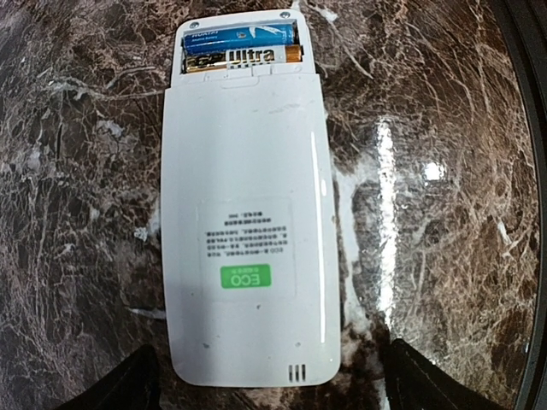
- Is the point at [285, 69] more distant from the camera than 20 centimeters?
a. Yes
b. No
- b. No
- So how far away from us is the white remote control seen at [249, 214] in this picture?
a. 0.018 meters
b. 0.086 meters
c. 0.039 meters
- b. 0.086 meters
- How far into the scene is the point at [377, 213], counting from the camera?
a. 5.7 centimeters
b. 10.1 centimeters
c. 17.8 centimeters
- b. 10.1 centimeters
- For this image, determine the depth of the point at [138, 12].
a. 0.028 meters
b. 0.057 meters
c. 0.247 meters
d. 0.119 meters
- d. 0.119 meters
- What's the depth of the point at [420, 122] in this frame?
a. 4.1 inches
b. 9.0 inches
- a. 4.1 inches
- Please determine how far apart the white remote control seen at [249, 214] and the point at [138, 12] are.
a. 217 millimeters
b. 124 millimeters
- b. 124 millimeters
